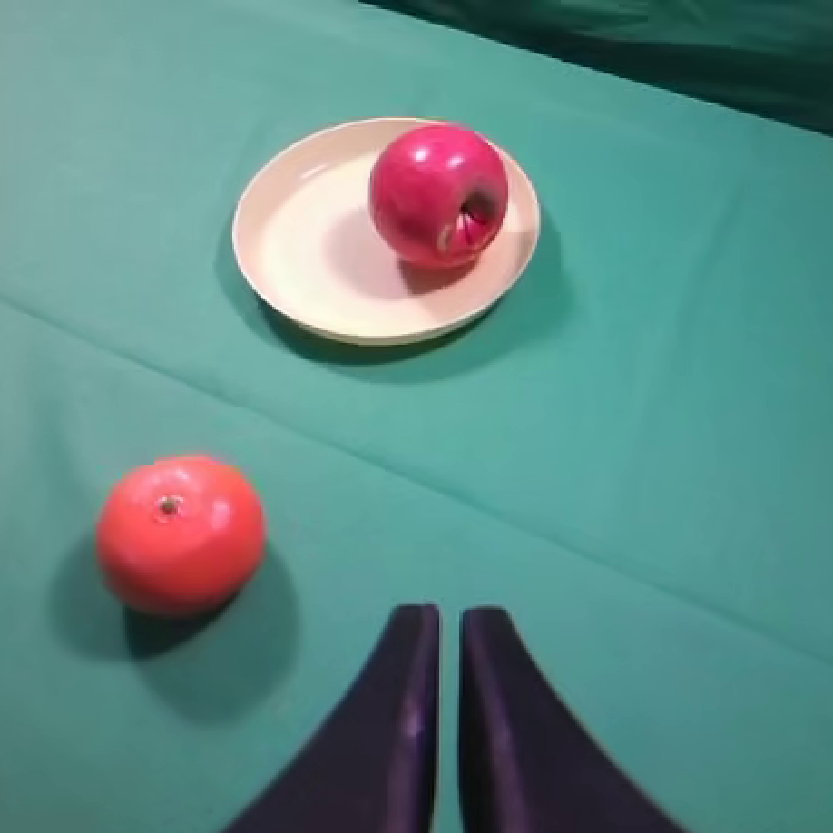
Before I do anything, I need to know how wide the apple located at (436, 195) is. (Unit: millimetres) Something like 79 mm.
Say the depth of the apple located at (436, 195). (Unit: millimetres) It's about 477 mm away.
